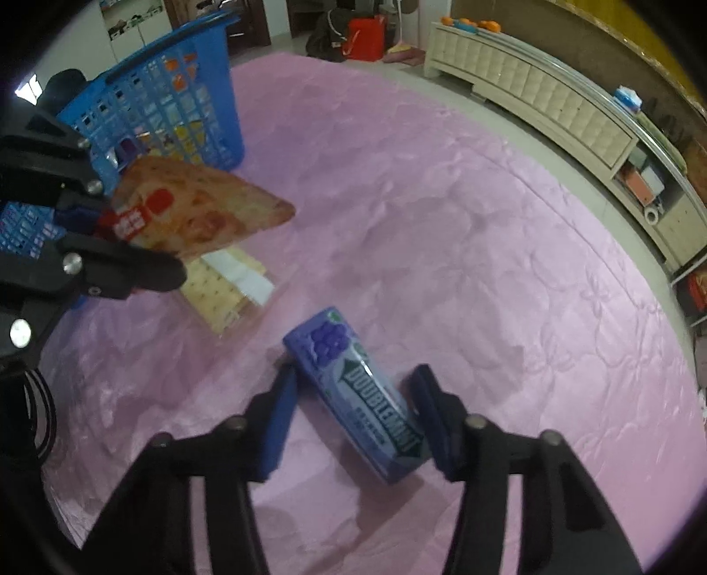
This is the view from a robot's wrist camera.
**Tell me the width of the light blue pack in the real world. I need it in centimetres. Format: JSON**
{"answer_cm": 2.6}

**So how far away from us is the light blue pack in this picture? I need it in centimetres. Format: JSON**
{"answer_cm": 9.5}

